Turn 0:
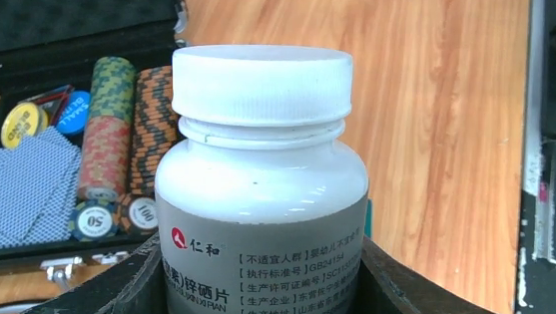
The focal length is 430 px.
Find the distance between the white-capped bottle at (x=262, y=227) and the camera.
79 mm.

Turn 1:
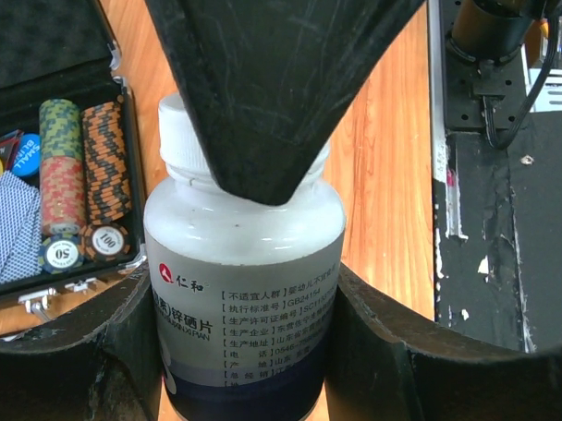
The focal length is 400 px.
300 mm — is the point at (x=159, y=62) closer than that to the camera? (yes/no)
No.

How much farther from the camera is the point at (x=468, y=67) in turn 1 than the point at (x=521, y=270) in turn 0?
93 mm.

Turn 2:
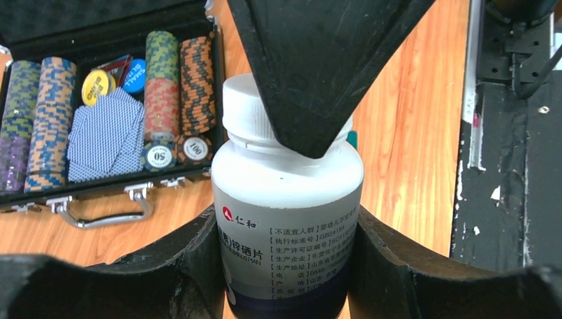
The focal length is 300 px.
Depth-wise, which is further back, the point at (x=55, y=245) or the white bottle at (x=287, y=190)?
The point at (x=55, y=245).

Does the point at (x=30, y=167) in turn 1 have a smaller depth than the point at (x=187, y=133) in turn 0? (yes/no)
No.

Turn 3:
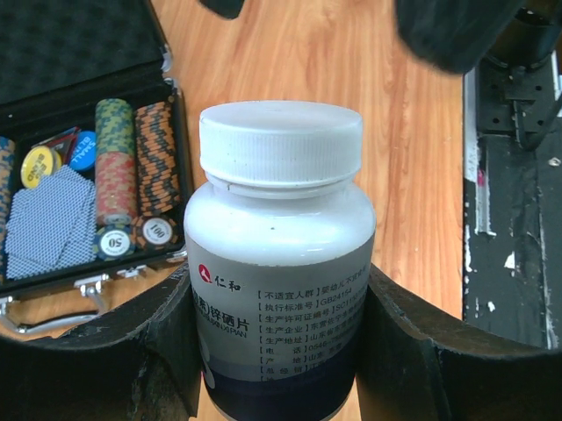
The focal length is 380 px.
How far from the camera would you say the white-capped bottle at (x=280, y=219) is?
80 mm.

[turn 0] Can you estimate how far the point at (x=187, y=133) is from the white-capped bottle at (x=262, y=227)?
25 mm.

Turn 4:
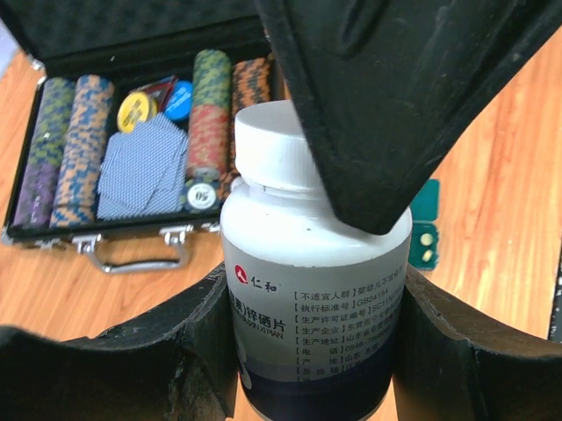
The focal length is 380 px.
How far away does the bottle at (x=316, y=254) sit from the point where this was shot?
78 mm.

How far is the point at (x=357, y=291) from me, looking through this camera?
83 mm.

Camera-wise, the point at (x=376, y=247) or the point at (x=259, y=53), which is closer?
The point at (x=376, y=247).

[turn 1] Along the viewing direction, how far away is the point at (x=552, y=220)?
347 mm.

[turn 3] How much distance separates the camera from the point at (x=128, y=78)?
419 mm.

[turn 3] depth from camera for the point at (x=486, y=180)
355 mm.

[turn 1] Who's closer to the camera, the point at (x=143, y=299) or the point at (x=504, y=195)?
The point at (x=143, y=299).

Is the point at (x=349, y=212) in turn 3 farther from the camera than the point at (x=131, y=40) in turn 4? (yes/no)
No.

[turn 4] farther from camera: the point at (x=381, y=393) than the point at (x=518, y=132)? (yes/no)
No.

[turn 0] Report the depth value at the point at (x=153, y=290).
93 mm.

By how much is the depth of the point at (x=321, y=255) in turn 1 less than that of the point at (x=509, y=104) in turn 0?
290 mm.

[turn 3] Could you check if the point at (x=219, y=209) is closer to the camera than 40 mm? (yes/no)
No.

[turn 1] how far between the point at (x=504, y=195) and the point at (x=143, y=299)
350 mm.

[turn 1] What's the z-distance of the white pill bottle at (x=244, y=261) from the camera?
79 mm.

